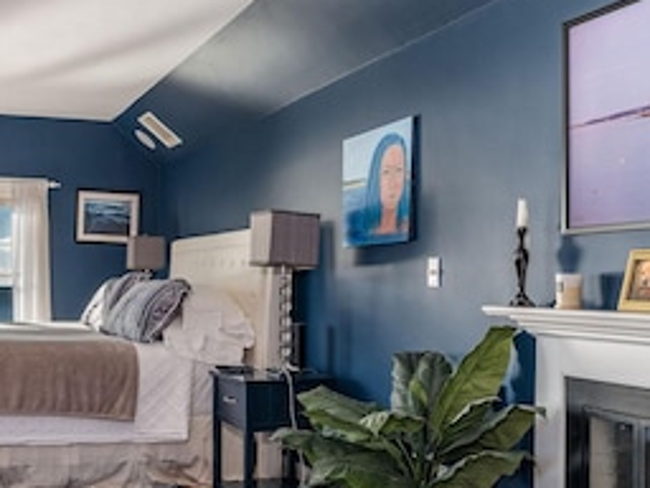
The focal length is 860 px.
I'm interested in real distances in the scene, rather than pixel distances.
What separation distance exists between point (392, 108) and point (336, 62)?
502mm

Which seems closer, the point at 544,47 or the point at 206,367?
the point at 544,47

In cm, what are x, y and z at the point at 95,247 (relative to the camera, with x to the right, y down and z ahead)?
(-191, 3, 690)

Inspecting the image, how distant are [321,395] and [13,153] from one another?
14.6ft

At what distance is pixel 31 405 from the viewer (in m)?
4.03

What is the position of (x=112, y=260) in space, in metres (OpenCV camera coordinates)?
(-1.77, 0.14, 6.96)

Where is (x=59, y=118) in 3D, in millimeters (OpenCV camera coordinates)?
(-2169, -1032, 6786)

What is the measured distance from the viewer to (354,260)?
4135mm

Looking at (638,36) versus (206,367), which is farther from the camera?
(206,367)

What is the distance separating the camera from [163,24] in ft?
14.5

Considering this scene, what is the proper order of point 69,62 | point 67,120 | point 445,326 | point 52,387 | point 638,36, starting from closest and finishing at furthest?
point 638,36, point 445,326, point 52,387, point 69,62, point 67,120

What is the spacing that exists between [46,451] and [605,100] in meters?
2.98

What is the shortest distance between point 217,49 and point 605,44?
2534mm

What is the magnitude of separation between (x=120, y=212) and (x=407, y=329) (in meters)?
3.95

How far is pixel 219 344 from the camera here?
4.47 metres

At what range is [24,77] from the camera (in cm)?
542

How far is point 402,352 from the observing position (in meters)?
3.47

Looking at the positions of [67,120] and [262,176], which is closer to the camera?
[262,176]

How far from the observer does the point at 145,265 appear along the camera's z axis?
6.42 m

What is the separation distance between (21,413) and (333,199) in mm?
1883

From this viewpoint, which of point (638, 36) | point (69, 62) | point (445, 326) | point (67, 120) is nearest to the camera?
point (638, 36)

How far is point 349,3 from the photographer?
12.2 ft

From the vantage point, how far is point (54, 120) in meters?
6.79
